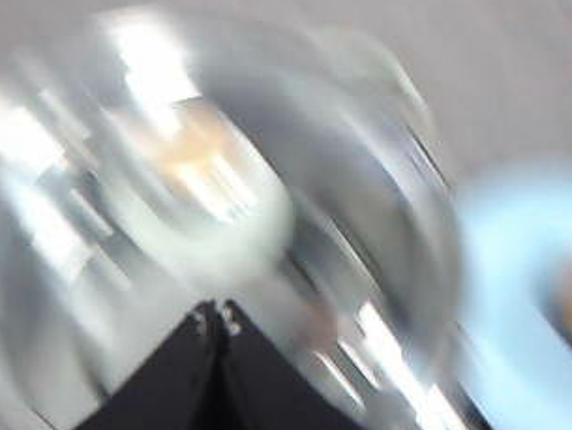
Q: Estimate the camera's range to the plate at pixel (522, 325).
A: 520 mm
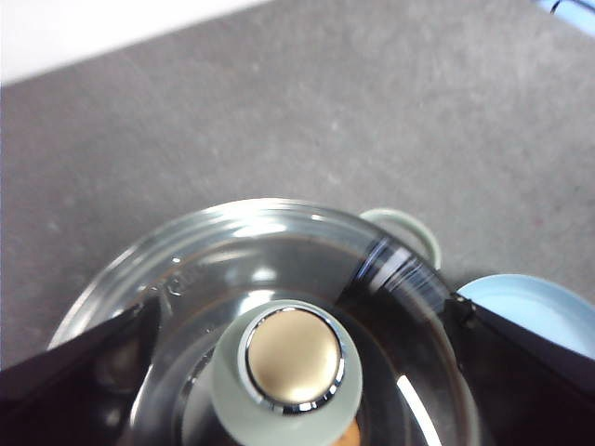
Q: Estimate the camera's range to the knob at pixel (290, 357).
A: 179 mm
